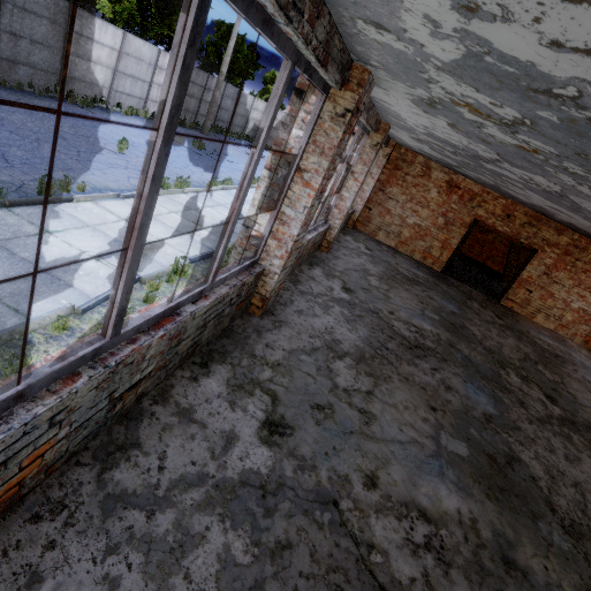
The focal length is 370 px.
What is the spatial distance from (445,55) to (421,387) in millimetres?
4176

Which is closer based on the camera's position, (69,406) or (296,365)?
(69,406)

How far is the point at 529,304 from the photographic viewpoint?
1289 cm

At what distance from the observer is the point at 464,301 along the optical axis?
36.3ft

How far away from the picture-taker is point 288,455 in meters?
3.23

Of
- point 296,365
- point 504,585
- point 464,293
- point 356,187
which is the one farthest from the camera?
point 464,293

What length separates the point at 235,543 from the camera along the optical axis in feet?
7.96

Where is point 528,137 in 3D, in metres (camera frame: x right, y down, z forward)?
(2.15, -1.45, 3.32)

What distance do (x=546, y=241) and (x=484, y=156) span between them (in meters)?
8.52

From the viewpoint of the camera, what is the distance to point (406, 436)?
13.6 feet

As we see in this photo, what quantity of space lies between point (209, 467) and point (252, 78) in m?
41.5

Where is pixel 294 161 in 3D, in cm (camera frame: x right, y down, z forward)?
(0, -153, 424)

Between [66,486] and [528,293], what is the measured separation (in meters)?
14.3

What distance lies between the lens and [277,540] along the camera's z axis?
2.54 meters

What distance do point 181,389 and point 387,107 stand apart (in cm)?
515

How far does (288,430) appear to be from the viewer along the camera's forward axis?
349 centimetres

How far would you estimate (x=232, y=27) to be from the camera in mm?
33076

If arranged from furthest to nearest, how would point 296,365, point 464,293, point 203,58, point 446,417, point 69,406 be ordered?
point 203,58 > point 464,293 > point 446,417 > point 296,365 > point 69,406

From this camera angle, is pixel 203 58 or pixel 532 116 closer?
pixel 532 116

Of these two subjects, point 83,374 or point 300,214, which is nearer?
point 83,374

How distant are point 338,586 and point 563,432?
216 inches

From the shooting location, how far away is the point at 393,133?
9.52 meters

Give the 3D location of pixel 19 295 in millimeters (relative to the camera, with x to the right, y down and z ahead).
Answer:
(-3876, 3, 5352)
